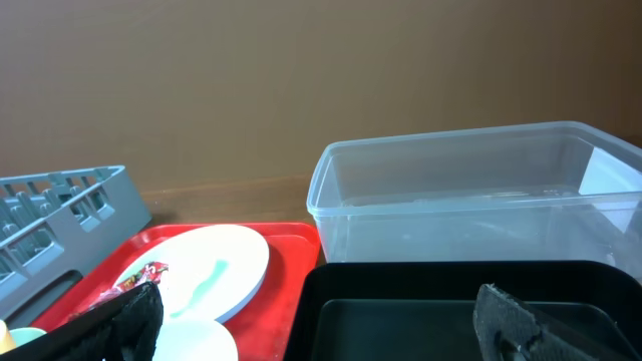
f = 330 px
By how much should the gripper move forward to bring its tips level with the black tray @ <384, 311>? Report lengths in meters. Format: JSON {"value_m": 0.162}
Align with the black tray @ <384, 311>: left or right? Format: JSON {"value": "right"}
